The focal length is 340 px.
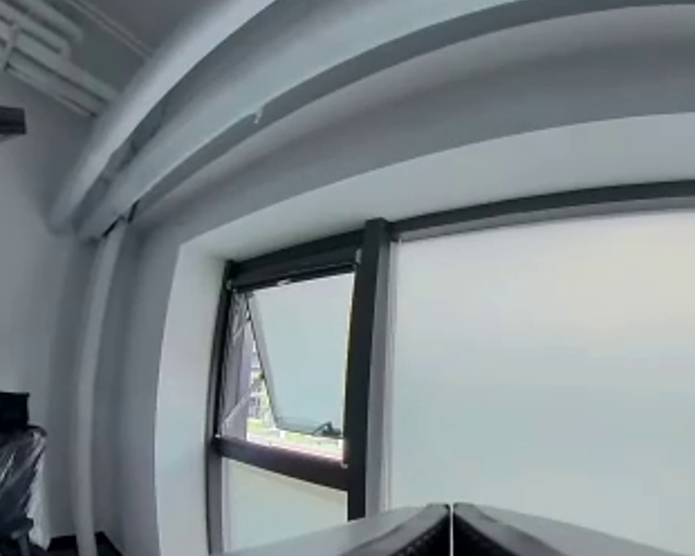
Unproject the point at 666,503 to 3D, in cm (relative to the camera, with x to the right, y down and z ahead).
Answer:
(75.9, 54.6, 47.1)

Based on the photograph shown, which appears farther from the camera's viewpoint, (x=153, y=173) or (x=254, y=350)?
(x=254, y=350)

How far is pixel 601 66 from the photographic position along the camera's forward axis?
595 millimetres

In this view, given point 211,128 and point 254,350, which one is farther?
point 254,350

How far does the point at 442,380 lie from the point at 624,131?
82.8 centimetres

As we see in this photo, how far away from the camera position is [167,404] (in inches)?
55.63

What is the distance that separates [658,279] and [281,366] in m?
1.558

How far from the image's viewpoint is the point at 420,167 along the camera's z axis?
0.868m

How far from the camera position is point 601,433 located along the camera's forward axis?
63.9 cm

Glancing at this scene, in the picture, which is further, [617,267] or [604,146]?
[617,267]

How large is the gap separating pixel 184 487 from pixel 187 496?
0.046 metres

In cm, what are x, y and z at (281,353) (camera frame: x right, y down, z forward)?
(-32.3, 35.0, 163.6)

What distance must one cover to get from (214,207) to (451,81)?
40.90 inches

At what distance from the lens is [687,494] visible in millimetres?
445

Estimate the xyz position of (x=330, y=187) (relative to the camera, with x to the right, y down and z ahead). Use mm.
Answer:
(-54, -267, 1028)

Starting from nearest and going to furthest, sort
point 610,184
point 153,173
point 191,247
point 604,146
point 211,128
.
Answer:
1. point 604,146
2. point 610,184
3. point 211,128
4. point 153,173
5. point 191,247

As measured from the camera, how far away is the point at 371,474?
0.961 m

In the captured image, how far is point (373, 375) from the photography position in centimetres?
104.9

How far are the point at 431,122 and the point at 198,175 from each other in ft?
3.417

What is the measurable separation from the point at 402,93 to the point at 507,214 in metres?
0.464

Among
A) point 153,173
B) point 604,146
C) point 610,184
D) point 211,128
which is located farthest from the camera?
point 153,173

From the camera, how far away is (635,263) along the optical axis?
707 mm

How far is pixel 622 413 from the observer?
0.622 meters
